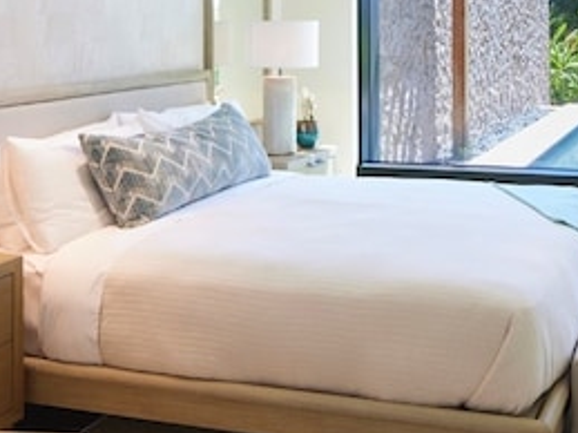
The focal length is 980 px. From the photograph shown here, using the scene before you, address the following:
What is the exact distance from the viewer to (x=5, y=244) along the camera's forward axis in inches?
138

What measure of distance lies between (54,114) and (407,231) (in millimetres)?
1538

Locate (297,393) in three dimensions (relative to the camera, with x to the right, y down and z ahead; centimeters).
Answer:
(3, 51, 284)

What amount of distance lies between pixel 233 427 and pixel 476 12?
357cm

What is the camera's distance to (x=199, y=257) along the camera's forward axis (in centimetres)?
309

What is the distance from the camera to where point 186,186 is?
385cm

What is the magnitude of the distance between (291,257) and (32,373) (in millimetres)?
912

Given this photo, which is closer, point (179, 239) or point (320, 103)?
point (179, 239)

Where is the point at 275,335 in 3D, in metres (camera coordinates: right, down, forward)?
(-0.03, 0.35, 2.86)

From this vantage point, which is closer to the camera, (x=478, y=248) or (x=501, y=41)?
(x=478, y=248)

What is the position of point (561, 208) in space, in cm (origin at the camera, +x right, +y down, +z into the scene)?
(106, -3, 370)

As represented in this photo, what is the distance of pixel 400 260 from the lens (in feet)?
9.64

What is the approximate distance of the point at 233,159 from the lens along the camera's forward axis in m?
4.25

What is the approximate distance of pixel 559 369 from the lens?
274 centimetres

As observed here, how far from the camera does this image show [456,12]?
18.9 feet

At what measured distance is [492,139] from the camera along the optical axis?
5.79 metres

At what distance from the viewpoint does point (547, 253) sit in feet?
10.0

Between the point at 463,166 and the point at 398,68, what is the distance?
73 centimetres

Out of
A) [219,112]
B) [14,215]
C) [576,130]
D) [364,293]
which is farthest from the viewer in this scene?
[576,130]

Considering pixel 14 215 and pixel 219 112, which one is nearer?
pixel 14 215

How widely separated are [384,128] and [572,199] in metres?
2.29

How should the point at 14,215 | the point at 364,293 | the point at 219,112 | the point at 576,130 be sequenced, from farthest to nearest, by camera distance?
the point at 576,130 > the point at 219,112 > the point at 14,215 > the point at 364,293

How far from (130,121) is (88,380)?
1394mm
